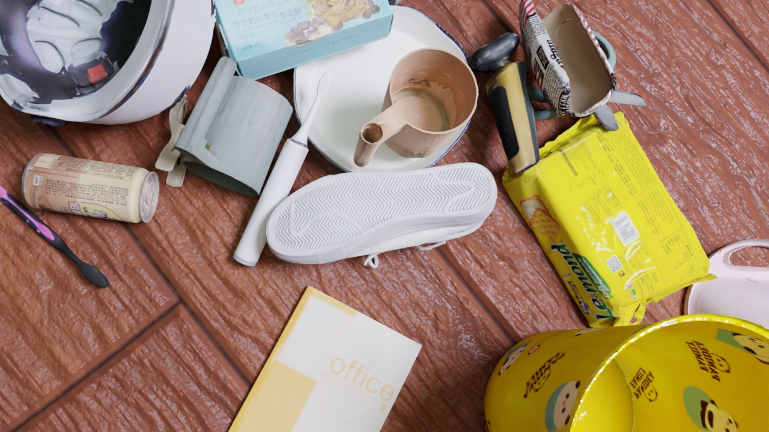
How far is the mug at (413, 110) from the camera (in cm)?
55.1
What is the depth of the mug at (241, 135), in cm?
56.6
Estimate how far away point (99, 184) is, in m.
0.540
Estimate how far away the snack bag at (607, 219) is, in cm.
63.2
